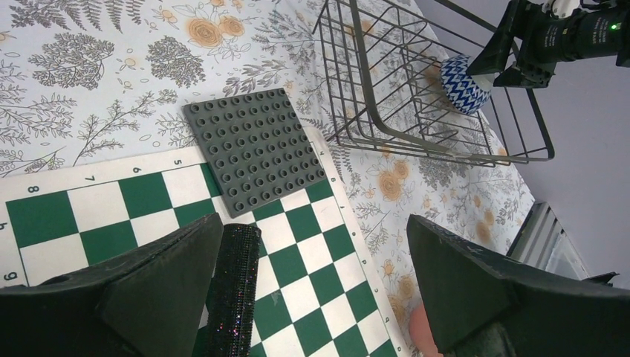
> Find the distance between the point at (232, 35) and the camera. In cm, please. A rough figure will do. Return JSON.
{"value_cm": 40}
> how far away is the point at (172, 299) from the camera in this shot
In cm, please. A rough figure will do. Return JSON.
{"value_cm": 10}
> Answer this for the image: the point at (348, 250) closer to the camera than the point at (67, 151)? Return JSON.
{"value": false}
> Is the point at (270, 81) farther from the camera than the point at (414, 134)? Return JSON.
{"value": false}
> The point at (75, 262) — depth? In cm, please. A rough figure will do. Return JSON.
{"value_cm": 25}
